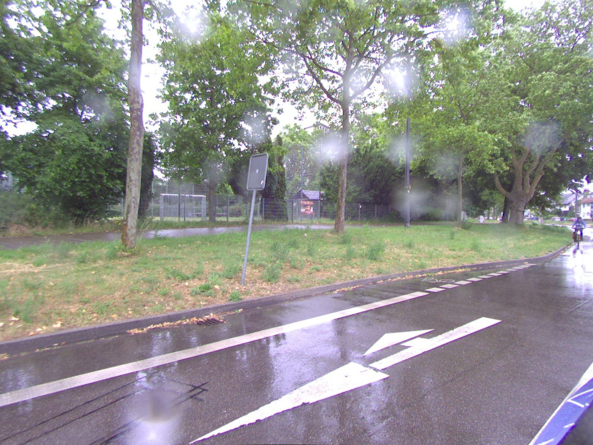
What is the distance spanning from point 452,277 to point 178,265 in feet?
22.0

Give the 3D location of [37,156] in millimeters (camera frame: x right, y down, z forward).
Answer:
(-9774, -2398, 13545)

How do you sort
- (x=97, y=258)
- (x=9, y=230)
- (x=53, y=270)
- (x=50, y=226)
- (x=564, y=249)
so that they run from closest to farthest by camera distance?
(x=53, y=270) < (x=97, y=258) < (x=9, y=230) < (x=50, y=226) < (x=564, y=249)

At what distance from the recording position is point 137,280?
639 cm

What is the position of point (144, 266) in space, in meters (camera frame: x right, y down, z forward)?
(-3.04, 0.84, 7.28)

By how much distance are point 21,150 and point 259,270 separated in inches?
437

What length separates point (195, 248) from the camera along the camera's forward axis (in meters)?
9.44

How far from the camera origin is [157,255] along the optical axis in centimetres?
829

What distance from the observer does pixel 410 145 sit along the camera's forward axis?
2111cm

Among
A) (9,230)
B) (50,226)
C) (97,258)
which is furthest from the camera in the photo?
(50,226)

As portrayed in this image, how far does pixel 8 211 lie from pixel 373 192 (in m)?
23.8

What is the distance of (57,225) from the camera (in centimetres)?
1338

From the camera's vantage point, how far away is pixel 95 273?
21.5 ft

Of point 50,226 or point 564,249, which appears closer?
point 50,226

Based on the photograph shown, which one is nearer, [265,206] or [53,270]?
[53,270]

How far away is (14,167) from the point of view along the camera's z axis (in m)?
12.8

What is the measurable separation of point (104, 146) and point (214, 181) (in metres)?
7.25

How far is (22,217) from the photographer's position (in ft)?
40.4

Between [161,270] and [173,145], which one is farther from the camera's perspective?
[173,145]

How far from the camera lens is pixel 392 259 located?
10.8 m

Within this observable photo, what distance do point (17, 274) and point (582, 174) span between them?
38.9 m

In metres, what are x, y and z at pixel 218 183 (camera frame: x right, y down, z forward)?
(-4.62, -2.26, 21.78)

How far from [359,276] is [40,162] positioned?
12735 mm
